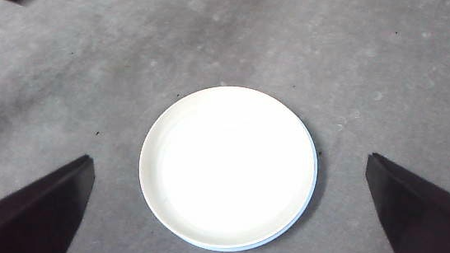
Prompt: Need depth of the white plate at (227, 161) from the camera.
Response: 45.7 centimeters

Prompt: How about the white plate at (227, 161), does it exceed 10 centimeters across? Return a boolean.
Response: true

